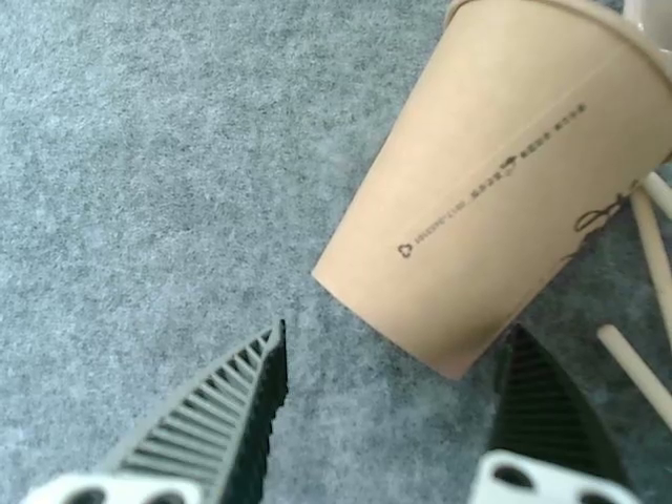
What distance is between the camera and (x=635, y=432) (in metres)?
0.140

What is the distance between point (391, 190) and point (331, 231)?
0.198 feet

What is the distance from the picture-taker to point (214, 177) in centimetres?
19.7

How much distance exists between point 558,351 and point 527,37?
3.73 inches

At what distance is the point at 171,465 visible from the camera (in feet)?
0.270

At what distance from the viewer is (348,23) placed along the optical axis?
200 millimetres

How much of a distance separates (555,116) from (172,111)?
0.164 meters

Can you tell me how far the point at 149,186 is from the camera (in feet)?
0.669

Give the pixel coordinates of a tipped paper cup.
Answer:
[494, 201]

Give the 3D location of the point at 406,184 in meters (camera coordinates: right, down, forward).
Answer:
(0.018, -0.018, 0.118)

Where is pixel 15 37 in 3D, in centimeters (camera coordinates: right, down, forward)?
(-16.8, -11.4, 24.8)

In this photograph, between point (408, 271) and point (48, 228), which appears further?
point (48, 228)

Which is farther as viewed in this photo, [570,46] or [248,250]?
[248,250]

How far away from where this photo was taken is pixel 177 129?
208 millimetres

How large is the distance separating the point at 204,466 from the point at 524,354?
0.236ft

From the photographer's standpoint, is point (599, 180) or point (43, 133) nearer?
point (599, 180)

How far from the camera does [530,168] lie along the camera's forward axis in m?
0.108

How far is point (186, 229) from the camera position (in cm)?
19.4
